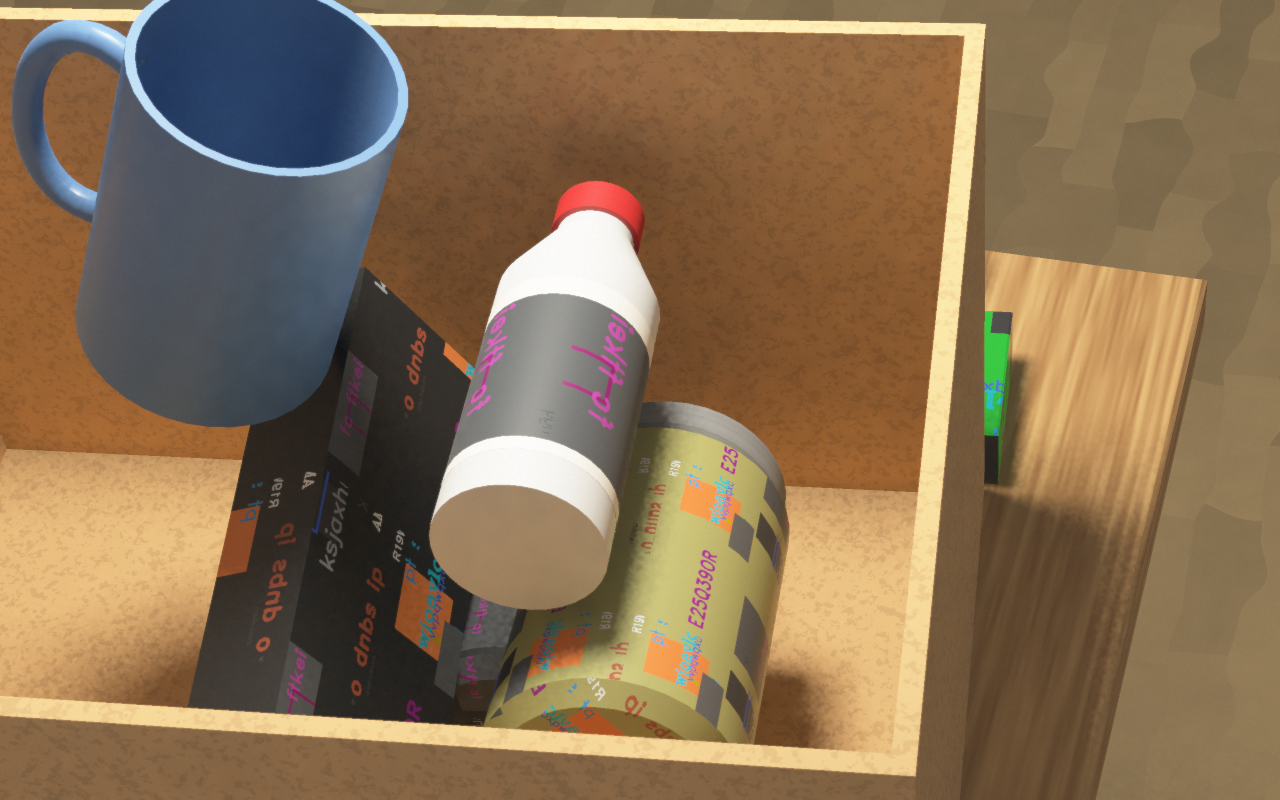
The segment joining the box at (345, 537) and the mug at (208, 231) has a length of 0.12 m.
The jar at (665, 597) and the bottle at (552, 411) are 0.07 m apart.
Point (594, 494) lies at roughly 0.75 m from the camera.
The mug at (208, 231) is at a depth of 0.75 m.
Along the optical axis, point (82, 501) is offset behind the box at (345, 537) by 0.20 m.
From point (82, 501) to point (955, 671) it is 0.39 m.
